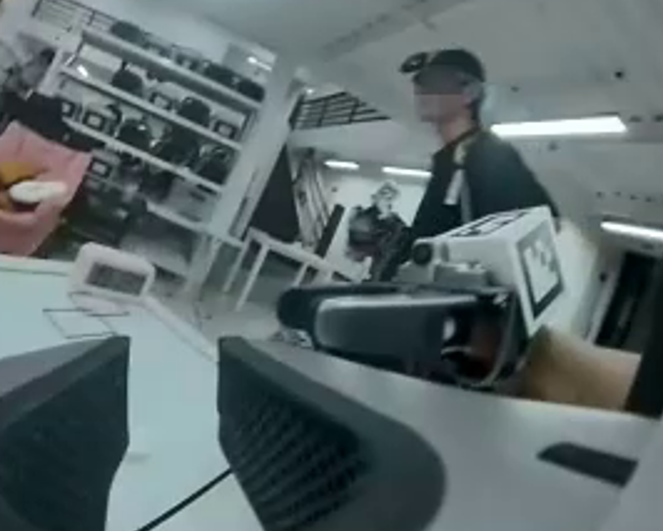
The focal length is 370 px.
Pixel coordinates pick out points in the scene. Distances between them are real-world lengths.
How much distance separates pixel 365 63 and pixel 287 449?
411.2cm

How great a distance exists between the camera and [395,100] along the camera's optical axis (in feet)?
14.329

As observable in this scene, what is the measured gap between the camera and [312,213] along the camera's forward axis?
17.794 ft

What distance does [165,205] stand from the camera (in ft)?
11.238

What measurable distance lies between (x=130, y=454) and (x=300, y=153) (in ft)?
17.224

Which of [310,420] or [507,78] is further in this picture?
[507,78]

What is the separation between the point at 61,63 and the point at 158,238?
6.796 ft

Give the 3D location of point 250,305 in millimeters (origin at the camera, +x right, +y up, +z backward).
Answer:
(-828, -439, -4069)

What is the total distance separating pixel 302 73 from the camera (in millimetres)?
3911

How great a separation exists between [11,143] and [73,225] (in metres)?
0.986

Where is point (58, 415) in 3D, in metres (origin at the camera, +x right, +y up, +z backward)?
(-0.059, -0.040, -0.073)

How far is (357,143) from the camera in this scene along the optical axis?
5211 mm

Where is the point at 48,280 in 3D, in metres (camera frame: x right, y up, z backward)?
(-0.443, -0.049, -0.504)

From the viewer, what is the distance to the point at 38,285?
1.556 feet

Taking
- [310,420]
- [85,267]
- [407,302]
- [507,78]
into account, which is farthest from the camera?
[507,78]

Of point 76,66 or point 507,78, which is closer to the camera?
point 76,66

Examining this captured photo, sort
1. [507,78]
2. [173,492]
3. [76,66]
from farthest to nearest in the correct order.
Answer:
[507,78] > [76,66] > [173,492]

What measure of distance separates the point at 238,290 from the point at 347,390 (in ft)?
14.130

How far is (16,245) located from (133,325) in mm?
1689

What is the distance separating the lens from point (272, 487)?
0.097m

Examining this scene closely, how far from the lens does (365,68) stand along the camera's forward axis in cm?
374.2

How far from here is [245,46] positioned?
396.7 cm

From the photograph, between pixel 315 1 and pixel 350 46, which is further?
pixel 350 46
